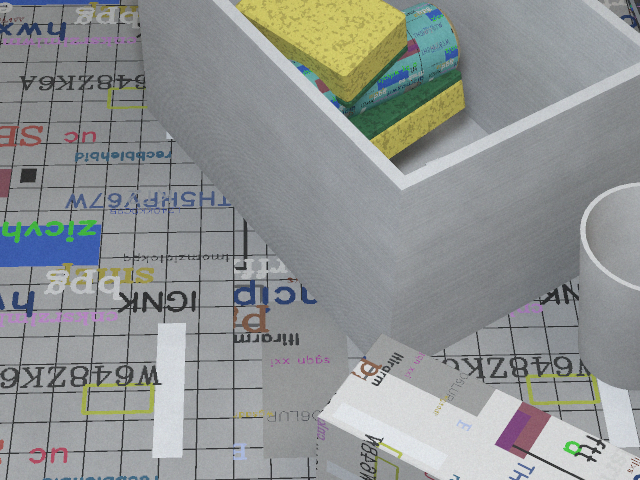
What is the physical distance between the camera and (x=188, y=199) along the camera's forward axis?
106.0 centimetres

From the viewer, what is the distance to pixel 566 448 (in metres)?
0.839

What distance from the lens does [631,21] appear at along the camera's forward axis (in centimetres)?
120.0

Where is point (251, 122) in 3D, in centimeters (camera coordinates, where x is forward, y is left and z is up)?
(96.7, 4.4, 7.5)

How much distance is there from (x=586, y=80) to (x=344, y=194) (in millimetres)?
192

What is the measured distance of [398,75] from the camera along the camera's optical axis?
1004 millimetres

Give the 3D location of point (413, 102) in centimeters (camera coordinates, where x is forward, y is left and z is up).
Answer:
(101.3, -6.2, 9.1)

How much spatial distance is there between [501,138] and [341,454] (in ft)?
0.658

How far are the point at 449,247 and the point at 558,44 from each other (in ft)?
0.578

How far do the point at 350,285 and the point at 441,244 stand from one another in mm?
78

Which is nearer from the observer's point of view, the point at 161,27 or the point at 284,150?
the point at 284,150

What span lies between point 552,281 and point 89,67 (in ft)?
1.293

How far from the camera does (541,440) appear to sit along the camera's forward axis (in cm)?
84.2

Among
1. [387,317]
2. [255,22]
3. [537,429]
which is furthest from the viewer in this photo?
[255,22]

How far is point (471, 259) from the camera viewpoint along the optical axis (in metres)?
0.921

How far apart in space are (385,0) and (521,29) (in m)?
0.166

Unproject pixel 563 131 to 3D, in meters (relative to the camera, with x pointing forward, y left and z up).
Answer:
(0.890, -0.142, 0.063)

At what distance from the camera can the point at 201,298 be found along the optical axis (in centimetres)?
99.9

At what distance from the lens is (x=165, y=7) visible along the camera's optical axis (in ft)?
3.313

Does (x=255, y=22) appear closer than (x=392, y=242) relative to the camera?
No

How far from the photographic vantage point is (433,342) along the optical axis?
0.959 metres

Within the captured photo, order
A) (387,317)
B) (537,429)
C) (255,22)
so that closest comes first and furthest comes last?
(537,429) < (387,317) < (255,22)

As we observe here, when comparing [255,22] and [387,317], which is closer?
[387,317]
